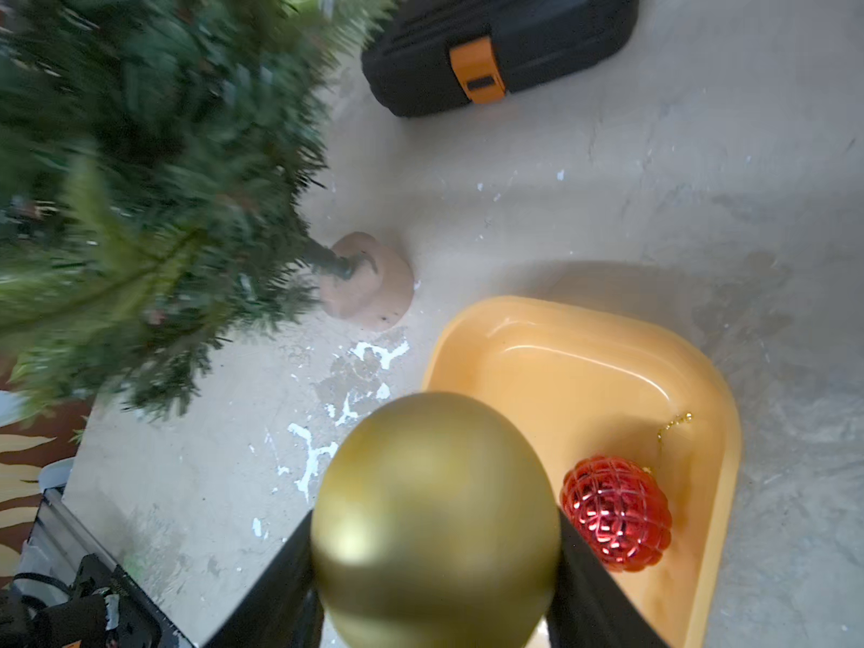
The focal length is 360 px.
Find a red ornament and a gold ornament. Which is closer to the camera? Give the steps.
Red ornament: pixel (613, 500), depth ≈ 18.9 cm
Gold ornament: pixel (437, 534), depth ≈ 6.7 cm
Depths: 6.7 < 18.9
Answer: gold ornament
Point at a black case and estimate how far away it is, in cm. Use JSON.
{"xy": [552, 36], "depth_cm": 28.3}
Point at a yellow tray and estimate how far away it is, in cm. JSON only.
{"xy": [588, 376], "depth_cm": 25.1}
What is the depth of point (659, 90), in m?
0.281
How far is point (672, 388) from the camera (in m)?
0.220
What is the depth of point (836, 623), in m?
0.178
